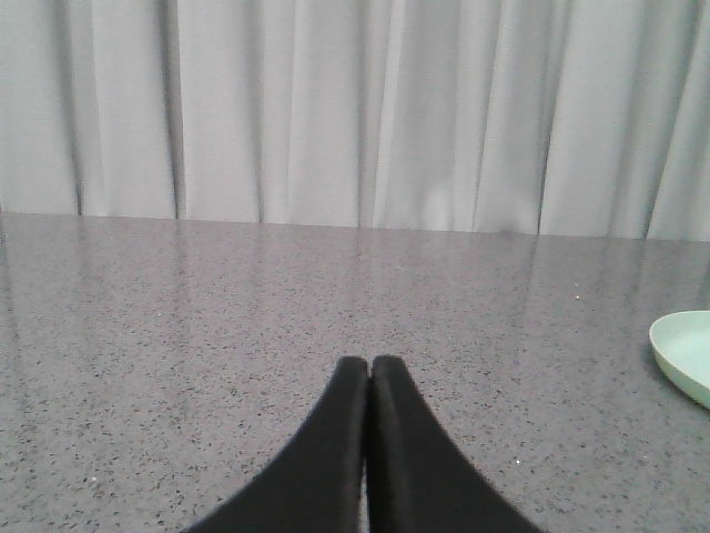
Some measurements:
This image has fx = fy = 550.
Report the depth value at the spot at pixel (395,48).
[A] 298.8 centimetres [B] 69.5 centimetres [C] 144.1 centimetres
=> [B]
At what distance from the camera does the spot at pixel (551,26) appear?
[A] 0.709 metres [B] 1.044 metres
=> [A]
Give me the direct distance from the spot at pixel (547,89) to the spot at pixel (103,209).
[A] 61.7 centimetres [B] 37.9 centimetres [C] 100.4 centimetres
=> [A]
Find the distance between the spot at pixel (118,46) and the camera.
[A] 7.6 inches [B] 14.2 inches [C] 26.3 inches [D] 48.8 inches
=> [C]
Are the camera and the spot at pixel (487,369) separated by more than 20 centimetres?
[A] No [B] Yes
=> [B]
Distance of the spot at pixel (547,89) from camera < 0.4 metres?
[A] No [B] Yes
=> [A]
